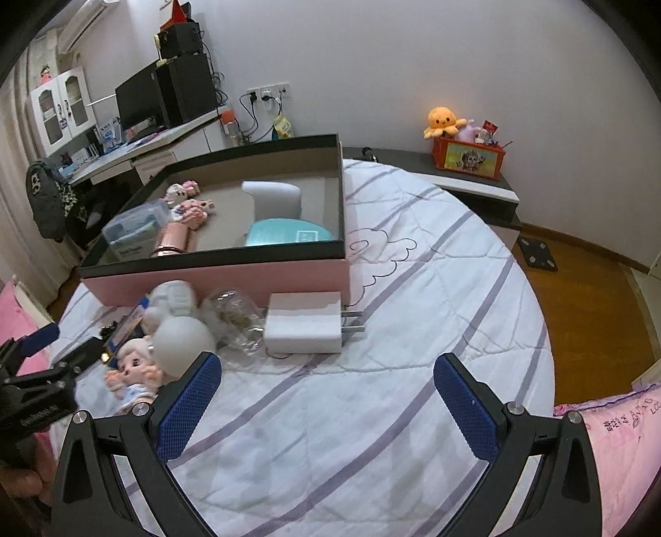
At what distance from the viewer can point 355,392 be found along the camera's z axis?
0.143 meters

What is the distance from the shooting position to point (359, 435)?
0.409 ft

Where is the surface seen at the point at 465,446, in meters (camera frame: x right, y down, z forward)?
(0.081, 0.094, 0.108)

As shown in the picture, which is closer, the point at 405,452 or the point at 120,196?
the point at 405,452

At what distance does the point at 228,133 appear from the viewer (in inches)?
44.27

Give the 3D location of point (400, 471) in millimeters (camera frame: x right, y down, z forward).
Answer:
(41, 102, 107)

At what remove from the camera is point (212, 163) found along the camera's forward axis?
12.74 inches

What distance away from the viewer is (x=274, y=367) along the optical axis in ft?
0.526

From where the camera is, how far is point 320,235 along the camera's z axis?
0.615ft

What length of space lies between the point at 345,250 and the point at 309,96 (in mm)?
1278

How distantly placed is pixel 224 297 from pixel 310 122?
1306 mm

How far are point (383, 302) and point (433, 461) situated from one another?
0.382 feet

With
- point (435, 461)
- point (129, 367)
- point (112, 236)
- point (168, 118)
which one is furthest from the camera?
point (168, 118)

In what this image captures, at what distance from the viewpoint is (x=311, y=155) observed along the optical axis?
0.316 meters

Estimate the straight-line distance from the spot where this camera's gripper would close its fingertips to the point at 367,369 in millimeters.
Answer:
38

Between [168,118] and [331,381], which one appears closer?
[331,381]

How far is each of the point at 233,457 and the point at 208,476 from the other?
23 millimetres

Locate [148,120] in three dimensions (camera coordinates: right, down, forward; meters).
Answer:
(-1.176, -1.082, 1.115)

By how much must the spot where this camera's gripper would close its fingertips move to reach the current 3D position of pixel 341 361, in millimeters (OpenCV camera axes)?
(9, 14, 29)

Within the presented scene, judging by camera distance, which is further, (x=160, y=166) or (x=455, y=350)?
(x=160, y=166)

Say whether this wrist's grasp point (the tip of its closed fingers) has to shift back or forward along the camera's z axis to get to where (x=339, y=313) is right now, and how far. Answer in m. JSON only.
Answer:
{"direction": "forward", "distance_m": 0.032}

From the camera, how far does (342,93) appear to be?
992 mm

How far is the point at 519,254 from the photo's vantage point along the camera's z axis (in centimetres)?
115.5

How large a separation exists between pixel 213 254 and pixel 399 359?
139mm

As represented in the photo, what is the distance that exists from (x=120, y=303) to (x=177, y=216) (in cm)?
12.1

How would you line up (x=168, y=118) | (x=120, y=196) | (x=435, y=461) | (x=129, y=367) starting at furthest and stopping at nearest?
(x=120, y=196) → (x=168, y=118) → (x=129, y=367) → (x=435, y=461)

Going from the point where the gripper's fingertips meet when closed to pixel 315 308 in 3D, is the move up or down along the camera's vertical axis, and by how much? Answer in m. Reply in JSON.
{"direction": "up", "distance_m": 0.020}
